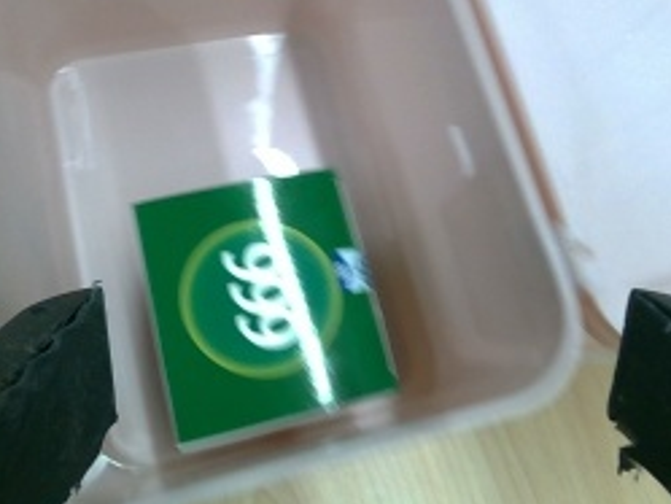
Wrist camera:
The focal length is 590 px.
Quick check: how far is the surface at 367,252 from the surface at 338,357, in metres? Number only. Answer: 0.072
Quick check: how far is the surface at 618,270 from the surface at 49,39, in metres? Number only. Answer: 0.267
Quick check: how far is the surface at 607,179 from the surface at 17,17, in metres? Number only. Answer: 0.254
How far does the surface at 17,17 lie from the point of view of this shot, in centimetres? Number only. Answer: 25.4
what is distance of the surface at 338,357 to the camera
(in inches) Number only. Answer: 9.5
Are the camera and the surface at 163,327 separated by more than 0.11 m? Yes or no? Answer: yes
